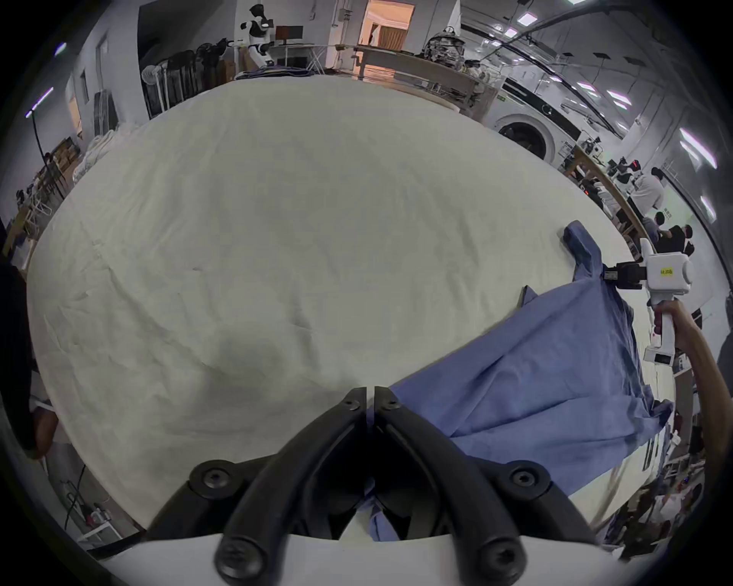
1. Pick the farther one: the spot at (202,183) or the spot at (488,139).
The spot at (488,139) is the more distant one.
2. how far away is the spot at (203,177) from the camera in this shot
Somewhere near 18 centimetres.
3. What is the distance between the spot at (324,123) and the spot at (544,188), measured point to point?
Around 53 centimetres.
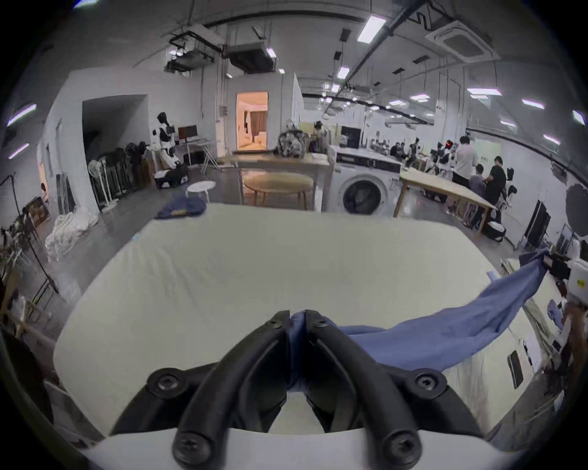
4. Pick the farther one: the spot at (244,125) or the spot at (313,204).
The spot at (244,125) is the more distant one.
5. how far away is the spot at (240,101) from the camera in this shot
Somewhere near 493 centimetres.
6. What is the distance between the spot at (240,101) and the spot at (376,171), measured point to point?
Around 626 centimetres.
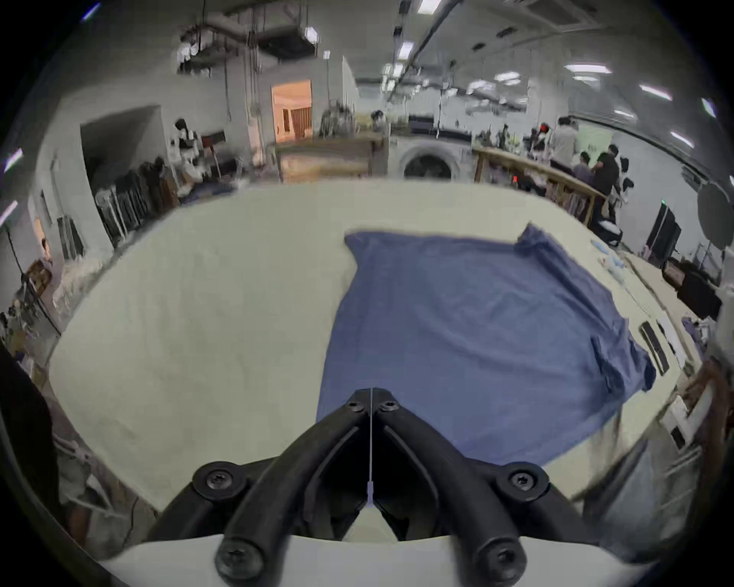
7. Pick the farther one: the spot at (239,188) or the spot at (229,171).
The spot at (229,171) is the more distant one.
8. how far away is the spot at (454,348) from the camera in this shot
Somewhere near 26 centimetres.
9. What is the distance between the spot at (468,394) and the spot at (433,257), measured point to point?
Around 26 centimetres.
